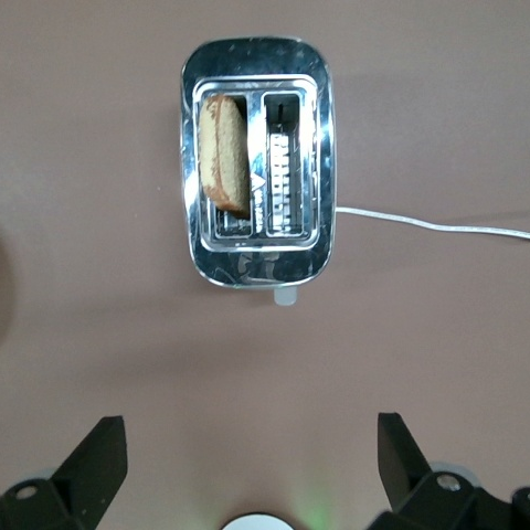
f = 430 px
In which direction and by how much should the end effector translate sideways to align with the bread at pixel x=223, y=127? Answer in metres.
Something like 0.039 metres to the left.
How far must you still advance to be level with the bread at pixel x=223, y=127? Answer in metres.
0.243 metres in the pointing direction.
